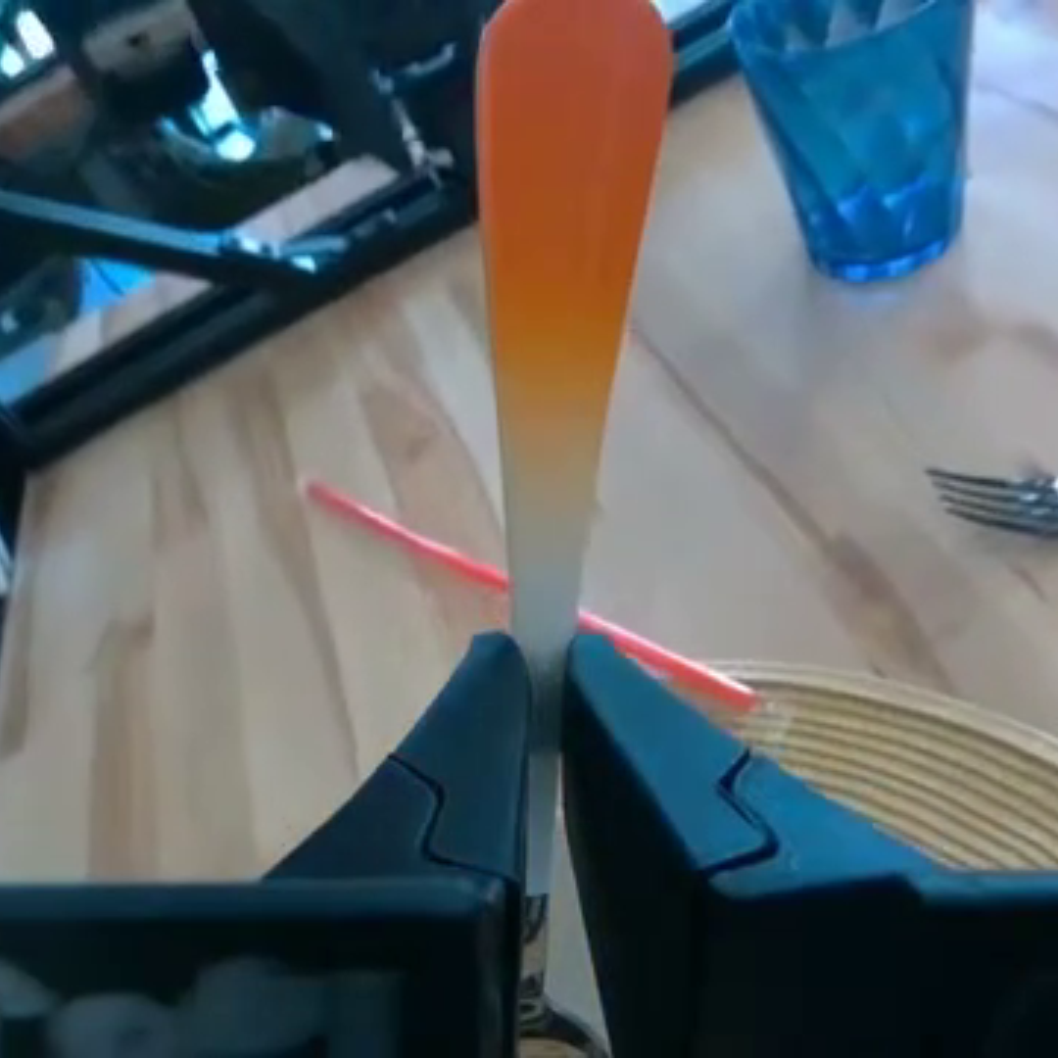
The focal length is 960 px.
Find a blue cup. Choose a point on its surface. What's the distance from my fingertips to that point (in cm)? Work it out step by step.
Where the fingertips would meet: pixel (562, 686), depth ≈ 10.9 cm
Blue cup: pixel (856, 63), depth ≈ 34.7 cm
Ahead = object depth - fingertip depth = 34.7 - 10.9 = 23.8 cm
Right of the fingertips ≈ 13.1 cm
Down from the fingertips ≈ -18.6 cm
Total distance = sqrt(ahead^2 + right^2 + down^2) = sqrt(23.8^2 + 13.1^2 + (-18.6)^2) = 32.9 cm
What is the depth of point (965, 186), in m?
0.399
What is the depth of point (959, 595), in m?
0.306
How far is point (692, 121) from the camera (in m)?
0.570
